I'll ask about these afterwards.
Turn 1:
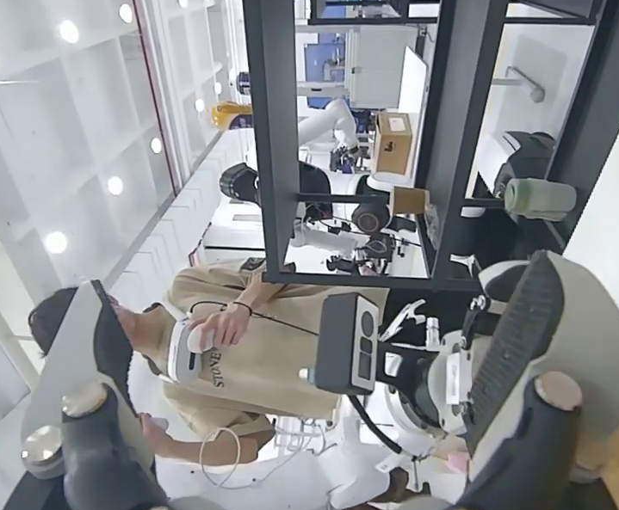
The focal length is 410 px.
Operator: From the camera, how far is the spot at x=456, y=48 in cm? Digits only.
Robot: 65.7
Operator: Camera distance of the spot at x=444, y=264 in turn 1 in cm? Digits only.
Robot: 75.7
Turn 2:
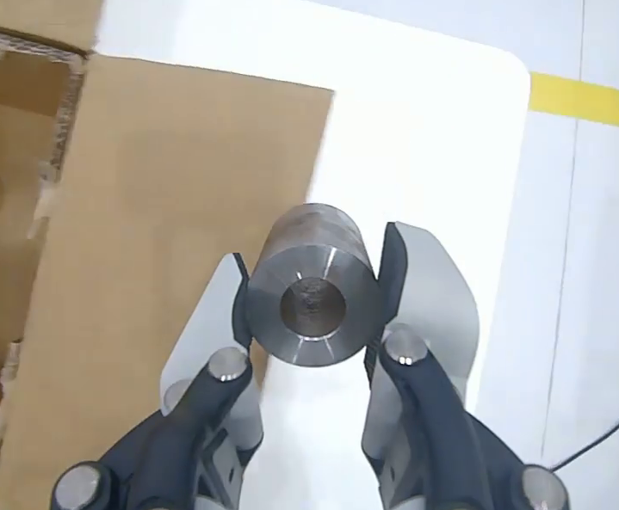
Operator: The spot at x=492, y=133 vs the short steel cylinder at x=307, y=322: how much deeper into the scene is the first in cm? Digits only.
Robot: 26.7
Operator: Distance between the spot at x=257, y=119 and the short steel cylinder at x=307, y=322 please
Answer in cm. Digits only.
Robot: 12.1
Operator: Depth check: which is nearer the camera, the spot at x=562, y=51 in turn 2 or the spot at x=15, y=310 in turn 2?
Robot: spot at x=15, y=310 in turn 2
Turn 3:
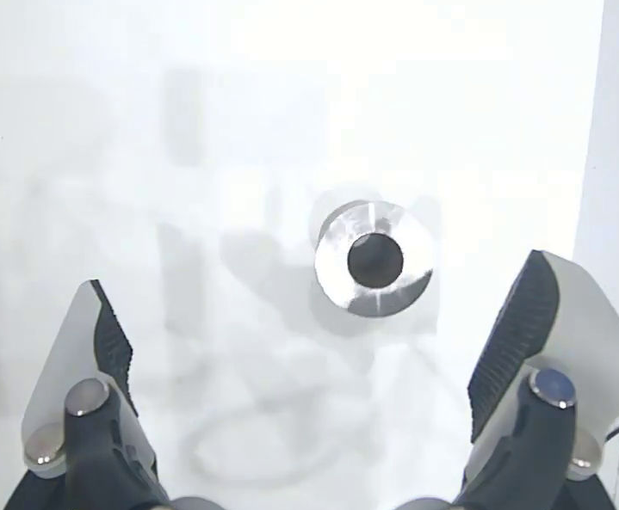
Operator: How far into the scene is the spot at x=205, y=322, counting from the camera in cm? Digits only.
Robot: 19.6
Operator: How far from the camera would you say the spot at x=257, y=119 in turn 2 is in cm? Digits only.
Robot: 19.8
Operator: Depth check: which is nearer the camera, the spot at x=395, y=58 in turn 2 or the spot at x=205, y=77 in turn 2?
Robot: spot at x=205, y=77 in turn 2
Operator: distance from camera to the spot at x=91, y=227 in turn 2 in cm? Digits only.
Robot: 20.0
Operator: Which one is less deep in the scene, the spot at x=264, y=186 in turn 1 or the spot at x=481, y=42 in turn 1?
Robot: spot at x=481, y=42 in turn 1
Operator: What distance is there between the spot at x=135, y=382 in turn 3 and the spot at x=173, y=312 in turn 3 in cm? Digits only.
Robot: 3.9
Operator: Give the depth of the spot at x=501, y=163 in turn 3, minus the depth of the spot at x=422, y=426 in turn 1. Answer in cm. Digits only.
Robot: -15.4
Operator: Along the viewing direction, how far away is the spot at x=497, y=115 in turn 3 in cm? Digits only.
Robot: 17.4
